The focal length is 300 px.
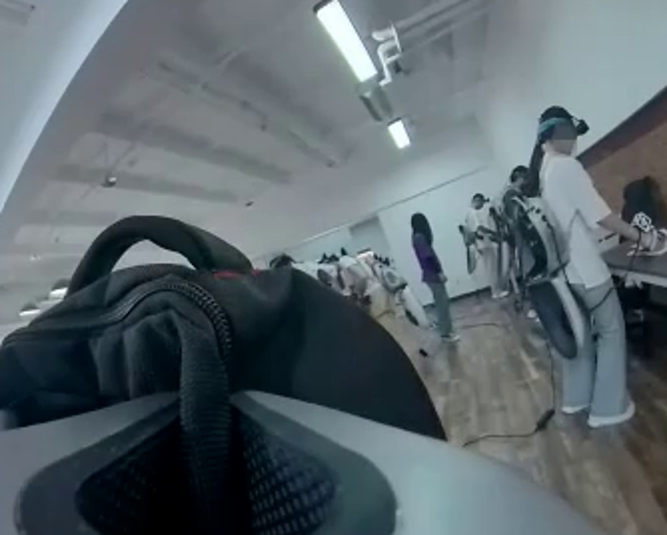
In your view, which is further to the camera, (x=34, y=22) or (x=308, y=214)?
(x=308, y=214)

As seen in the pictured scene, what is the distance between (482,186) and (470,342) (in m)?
3.42

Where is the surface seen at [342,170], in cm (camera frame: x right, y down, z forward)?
(26.5, -211.1, 669.7)

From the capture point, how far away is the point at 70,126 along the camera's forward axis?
92.1 centimetres

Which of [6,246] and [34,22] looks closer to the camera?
[34,22]

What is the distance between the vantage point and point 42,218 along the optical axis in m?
3.69

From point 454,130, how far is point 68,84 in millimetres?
6376

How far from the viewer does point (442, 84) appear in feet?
13.76

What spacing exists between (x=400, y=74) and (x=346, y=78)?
101.3 cm

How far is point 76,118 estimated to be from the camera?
90.1 cm

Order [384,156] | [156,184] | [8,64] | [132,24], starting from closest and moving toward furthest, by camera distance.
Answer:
[132,24] < [8,64] < [156,184] < [384,156]

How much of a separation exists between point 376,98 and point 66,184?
4.68 m

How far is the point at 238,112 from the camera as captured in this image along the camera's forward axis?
10.825ft

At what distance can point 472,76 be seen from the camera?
412.5cm

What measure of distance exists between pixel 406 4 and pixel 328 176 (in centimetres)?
448.8

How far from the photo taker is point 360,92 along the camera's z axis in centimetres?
308.3

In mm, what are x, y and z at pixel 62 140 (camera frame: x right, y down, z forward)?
(-1242, -620, 967)

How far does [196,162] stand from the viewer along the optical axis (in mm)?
4690

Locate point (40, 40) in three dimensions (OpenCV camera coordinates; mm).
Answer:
(-2014, -1757, 1164)

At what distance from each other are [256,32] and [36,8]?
6.407 feet

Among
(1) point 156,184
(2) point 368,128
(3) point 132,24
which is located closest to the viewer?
(3) point 132,24

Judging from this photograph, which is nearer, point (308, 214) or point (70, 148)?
point (70, 148)

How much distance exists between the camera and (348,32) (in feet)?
6.95
